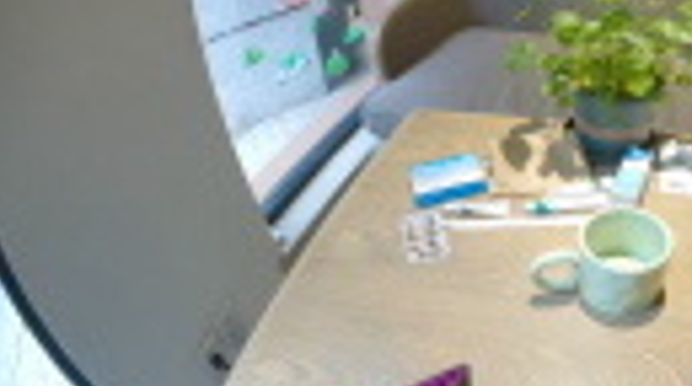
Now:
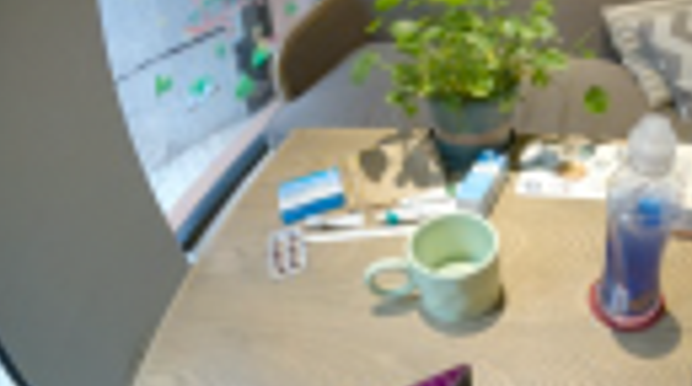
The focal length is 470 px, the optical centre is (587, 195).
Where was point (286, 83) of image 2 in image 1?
[383, 62]
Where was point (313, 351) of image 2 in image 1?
[467, 341]
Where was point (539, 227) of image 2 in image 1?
[687, 226]
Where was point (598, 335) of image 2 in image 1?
out of view
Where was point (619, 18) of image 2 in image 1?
out of view
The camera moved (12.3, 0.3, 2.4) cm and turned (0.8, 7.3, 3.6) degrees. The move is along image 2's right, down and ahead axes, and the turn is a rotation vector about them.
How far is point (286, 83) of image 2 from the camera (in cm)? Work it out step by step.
Match in image 1: (383, 62)
Lens distortion: too large to triangulate
Depth: about 121.7 cm
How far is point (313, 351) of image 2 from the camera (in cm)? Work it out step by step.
Match in image 1: (467, 341)
Lens distortion: too large to triangulate
Depth: about 43.3 cm
